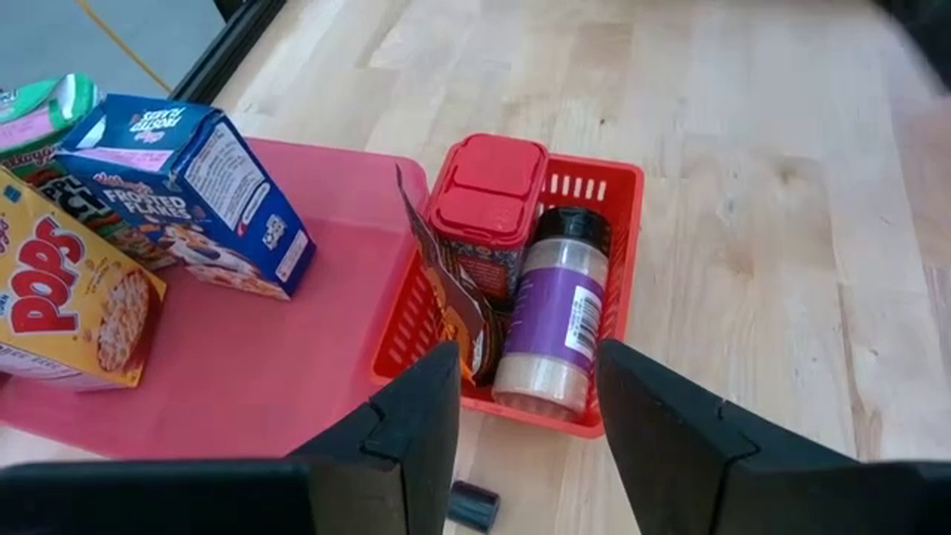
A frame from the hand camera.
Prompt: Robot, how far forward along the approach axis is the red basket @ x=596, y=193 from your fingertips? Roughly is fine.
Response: 19 cm

